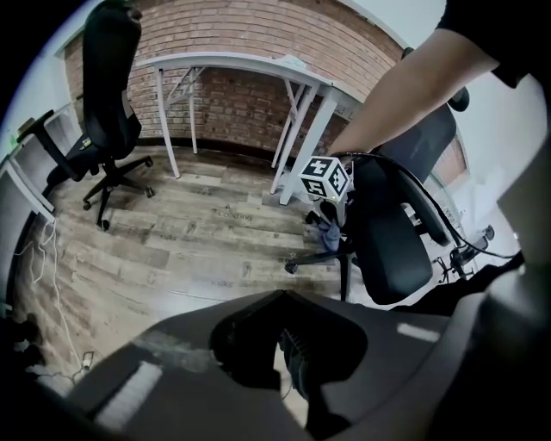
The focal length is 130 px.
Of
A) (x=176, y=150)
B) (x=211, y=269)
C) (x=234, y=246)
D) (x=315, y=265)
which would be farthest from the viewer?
(x=176, y=150)

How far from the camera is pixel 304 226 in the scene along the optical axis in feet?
2.881

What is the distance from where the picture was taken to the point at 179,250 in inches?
22.10

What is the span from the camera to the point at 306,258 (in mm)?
693

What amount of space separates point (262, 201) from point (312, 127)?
548mm

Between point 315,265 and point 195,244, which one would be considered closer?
point 195,244

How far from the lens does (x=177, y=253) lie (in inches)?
21.66

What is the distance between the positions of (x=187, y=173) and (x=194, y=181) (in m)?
0.114

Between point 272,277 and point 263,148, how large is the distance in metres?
1.070

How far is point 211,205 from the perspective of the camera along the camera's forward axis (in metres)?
0.745

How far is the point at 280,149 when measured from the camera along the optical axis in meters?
0.972

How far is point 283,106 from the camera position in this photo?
773 mm

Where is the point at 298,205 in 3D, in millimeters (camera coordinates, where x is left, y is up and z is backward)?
(-138, 157, -968)

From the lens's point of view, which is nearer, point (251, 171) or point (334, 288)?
point (334, 288)

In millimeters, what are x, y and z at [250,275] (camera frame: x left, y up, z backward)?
(150, -246, -619)

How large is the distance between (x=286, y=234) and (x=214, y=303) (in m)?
0.540

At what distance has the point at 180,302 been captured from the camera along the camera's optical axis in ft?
1.476
